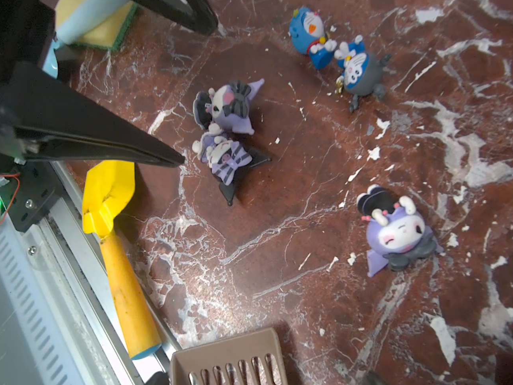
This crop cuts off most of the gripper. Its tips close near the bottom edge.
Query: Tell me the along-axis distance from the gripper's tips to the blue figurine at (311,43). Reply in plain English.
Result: 21.4 centimetres forward.
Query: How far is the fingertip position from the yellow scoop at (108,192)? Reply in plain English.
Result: 23.1 centimetres in a straight line.
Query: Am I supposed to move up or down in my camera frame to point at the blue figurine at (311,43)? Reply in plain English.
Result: It's up.
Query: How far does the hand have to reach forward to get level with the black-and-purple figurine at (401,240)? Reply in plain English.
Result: The black-and-purple figurine at (401,240) is 8.3 centimetres ahead.
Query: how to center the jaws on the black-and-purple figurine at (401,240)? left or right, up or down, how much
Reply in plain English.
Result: 8.9 centimetres right and 0.8 centimetres up to line up with the black-and-purple figurine at (401,240).
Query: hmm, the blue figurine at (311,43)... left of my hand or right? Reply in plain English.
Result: Pretty sure it's right.
